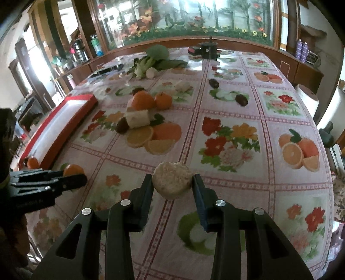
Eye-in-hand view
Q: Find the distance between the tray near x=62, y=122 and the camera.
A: The depth is 28.9 cm.
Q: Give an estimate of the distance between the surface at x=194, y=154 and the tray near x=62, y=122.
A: My estimate is 37.5 cm.
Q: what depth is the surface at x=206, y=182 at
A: Depth: 14.8 cm.
